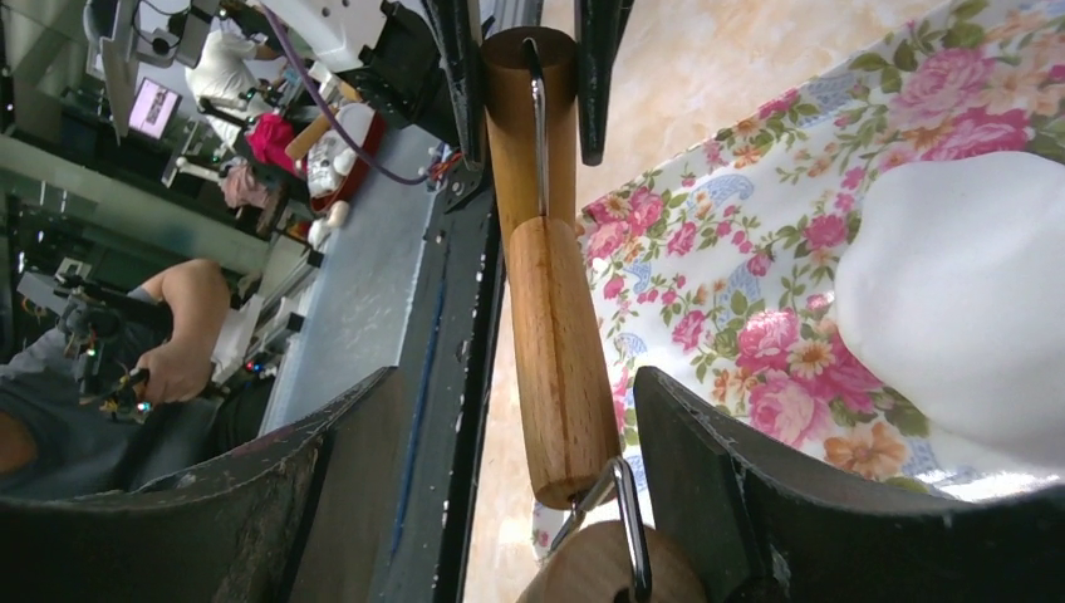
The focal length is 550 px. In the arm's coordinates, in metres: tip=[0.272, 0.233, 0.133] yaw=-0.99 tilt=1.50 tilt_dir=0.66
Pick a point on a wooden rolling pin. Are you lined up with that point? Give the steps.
Wooden rolling pin: at (564, 386)
Going straight down, the gripper lands at: (518, 380)
Error right in the picture ≈ 0.015 m
Error up in the picture ≈ -0.006 m
Picture right, in the arm's axes = (cos(yaw), sin(yaw)) = (cos(-0.99), sin(-0.99)) = (0.549, -0.836)
Picture up, in the arm's axes = (-sin(yaw), cos(yaw)) = (0.836, 0.549)
Move = error right × picture right + error up × picture up = 0.015 × (0.549, -0.836) + (-0.006) × (0.836, 0.549) = (0.003, -0.016) m
Target = tip + move = (0.272, 0.233) + (0.003, -0.016) = (0.275, 0.217) m
Length of the move = √(0.003² + (-0.016)²) = 0.016 m
Lined up (within 0.02 m)? 0.016 < 0.02, so yes
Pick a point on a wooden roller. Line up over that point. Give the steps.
Wooden roller: at (585, 574)
Going straight down, the gripper lands at: (518, 380)
Error right in the picture ≈ 0.033 m
Error up in the picture ≈ -0.052 m
Picture right, in the arm's axes = (cos(yaw), sin(yaw)) = (cos(-0.99), sin(-0.99)) = (0.549, -0.836)
Picture up, in the arm's axes = (-sin(yaw), cos(yaw)) = (0.836, 0.549)
Move = error right × picture right + error up × picture up = 0.033 × (0.549, -0.836) + (-0.052) × (0.836, 0.549) = (-0.025, -0.056) m
Target = tip + move = (0.272, 0.233) + (-0.025, -0.056) = (0.247, 0.177) m
Length of the move = √((-0.025)² + (-0.056)²) = 0.061 m
Already lined up (within 0.02 m)? 0.061 ≥ 0.02, so no
